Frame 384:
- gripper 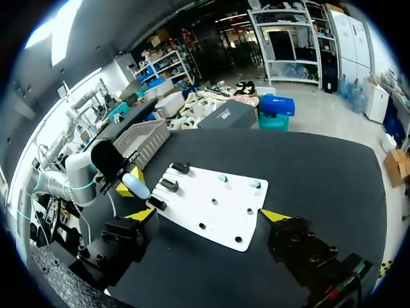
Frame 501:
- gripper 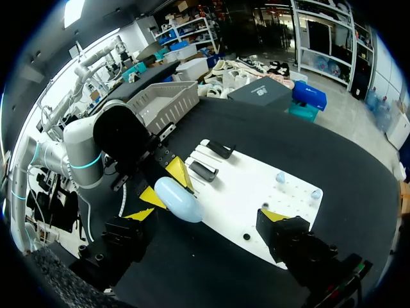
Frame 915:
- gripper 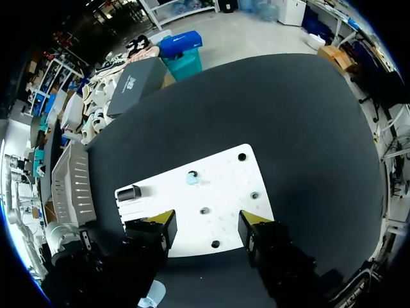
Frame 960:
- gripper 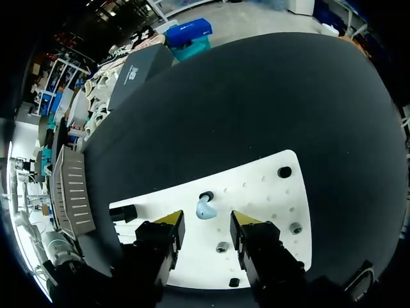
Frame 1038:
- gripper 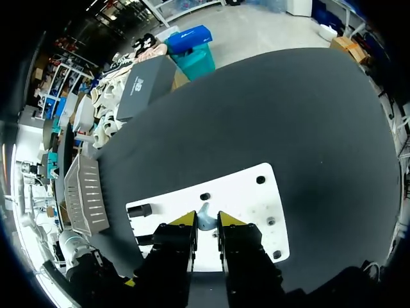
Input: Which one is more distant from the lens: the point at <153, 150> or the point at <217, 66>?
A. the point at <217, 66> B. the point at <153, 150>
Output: A. the point at <217, 66>
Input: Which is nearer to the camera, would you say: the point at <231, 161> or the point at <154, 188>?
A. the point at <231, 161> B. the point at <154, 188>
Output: A. the point at <231, 161>
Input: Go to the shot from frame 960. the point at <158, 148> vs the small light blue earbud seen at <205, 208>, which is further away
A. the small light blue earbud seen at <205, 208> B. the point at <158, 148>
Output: B. the point at <158, 148>
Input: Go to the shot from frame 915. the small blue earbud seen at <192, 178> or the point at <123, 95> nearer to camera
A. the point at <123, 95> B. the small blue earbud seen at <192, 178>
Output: B. the small blue earbud seen at <192, 178>
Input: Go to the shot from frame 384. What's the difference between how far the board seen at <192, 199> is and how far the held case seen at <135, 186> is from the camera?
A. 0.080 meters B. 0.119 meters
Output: B. 0.119 meters
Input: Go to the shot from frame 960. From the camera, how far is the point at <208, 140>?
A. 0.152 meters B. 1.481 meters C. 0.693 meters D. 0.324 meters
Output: A. 0.152 meters
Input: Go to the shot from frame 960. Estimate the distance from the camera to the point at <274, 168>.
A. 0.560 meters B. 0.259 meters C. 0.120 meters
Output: C. 0.120 meters
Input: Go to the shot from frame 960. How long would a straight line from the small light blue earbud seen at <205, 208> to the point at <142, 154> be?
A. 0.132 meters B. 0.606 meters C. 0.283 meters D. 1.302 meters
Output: A. 0.132 meters
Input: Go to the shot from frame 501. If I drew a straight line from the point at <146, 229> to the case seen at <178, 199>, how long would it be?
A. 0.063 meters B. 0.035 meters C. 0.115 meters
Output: B. 0.035 meters
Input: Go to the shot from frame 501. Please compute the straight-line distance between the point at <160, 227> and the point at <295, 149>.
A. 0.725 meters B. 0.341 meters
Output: B. 0.341 meters
